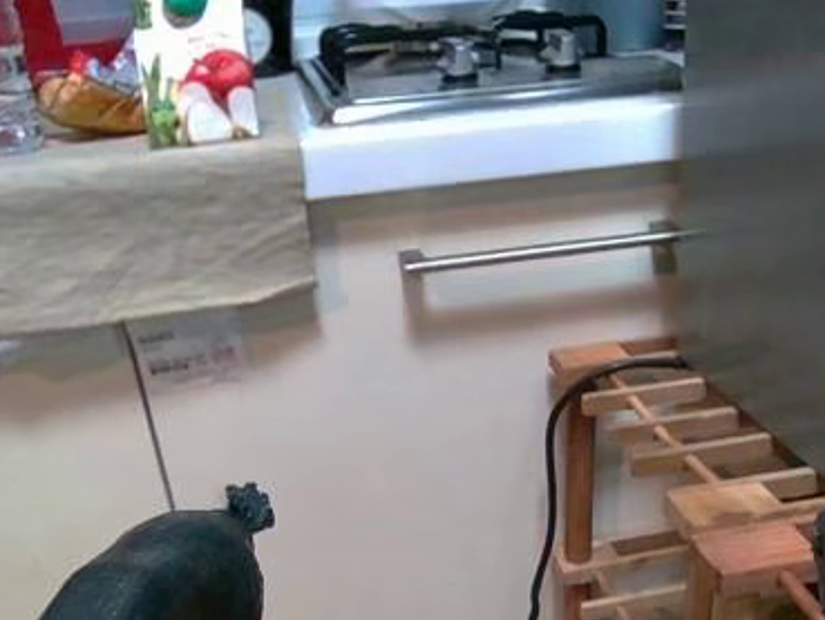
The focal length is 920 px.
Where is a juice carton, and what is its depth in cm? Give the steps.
Pixel: (184, 41)
Edges: (136, 42), (245, 32)
Apparent size = √((245 − 136)² + (42 − 32)²) = 109 px
Real size ≈ 6.4 cm
Distance = focal length × real size / apparent size = 920 × 6.4 / 109 = 54.0 cm
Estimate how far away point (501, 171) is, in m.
0.582
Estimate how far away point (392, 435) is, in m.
0.668
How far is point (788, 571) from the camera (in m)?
0.425
